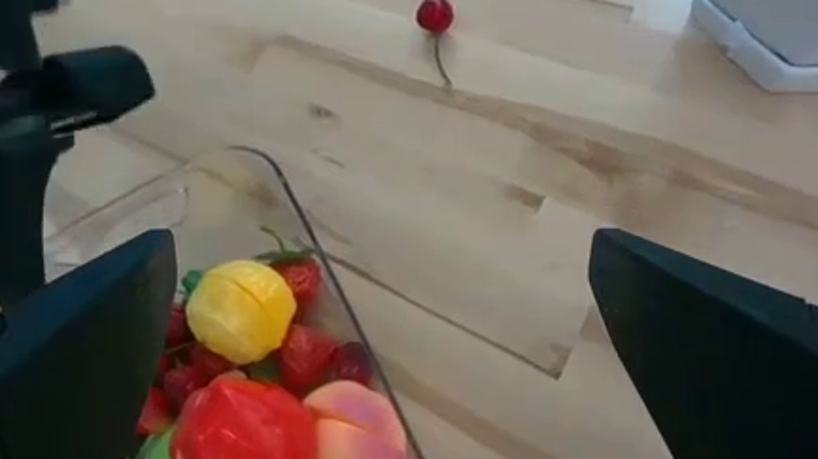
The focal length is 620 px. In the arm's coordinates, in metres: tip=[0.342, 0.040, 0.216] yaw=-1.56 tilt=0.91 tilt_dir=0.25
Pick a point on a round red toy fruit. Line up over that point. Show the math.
Round red toy fruit: at (242, 448)
Where the gripper would land: (501, 406)
Offset right in the picture ≈ -0.099 m
Offset up in the picture ≈ -0.021 m
Picture right, in the arm's axes = (cos(yaw), sin(yaw)) = (cos(-1.56), sin(-1.56)) = (0.011, -1.000)
Picture up, in the arm's axes = (-sin(yaw), cos(yaw)) = (1.000, 0.011)
Move = offset right × picture right + offset up × picture up = -0.099 × (0.011, -1.000) + (-0.021) × (1.000, 0.011) = (-0.022, 0.099) m
Goal = tip + move = (0.342, 0.040) + (-0.022, 0.099) = (0.320, 0.139) m
Distance to move = √((-0.022)² + 0.099²) = 0.101 m
Lined up before the move (within 0.02 m)? 0.101 ≥ 0.02, so no
